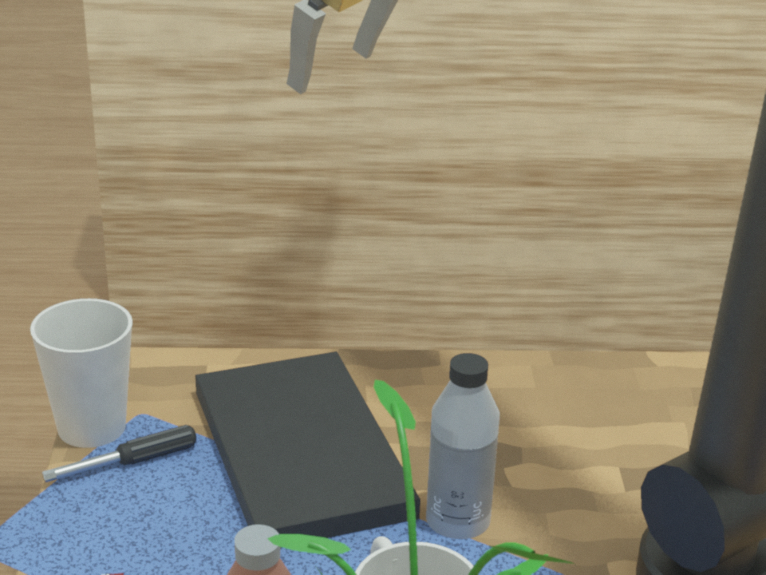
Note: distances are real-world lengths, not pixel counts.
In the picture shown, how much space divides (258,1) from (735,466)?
27.77 inches

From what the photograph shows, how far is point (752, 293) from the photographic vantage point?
91.5 centimetres

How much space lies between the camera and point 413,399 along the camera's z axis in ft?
4.244

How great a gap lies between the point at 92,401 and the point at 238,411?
13.0 cm

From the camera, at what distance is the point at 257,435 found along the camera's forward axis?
1.202 meters

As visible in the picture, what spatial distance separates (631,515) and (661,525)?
120mm

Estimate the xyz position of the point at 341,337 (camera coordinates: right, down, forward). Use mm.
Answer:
(-48, 59, 1620)

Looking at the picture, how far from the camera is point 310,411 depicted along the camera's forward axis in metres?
1.234

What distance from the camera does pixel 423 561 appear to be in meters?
1.003

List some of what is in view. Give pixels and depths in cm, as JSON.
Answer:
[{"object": "cup", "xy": [88, 374], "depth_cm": 116.7}, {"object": "box", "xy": [303, 447], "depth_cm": 118.9}]

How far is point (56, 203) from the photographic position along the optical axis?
3.052 meters

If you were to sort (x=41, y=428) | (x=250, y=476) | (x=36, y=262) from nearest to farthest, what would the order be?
(x=250, y=476) → (x=41, y=428) → (x=36, y=262)

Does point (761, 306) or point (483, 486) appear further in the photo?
point (483, 486)

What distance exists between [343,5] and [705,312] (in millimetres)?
642

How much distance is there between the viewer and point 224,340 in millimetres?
1618

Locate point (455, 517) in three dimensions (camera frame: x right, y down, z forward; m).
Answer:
(0.058, 0.186, 1.115)

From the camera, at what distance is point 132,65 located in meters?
1.439

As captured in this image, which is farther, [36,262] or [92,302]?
[36,262]
